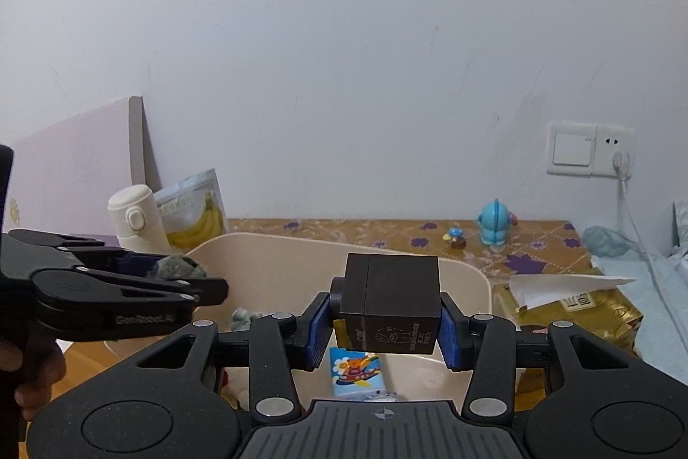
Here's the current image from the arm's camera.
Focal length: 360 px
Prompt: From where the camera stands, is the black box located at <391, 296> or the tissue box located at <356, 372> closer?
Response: the black box

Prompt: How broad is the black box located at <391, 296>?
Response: 3.3 cm

